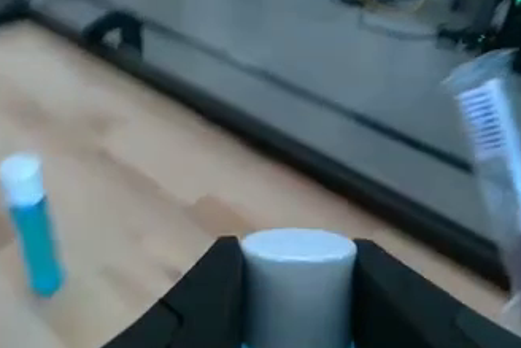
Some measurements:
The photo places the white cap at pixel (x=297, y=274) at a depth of 8.8 centimetres.
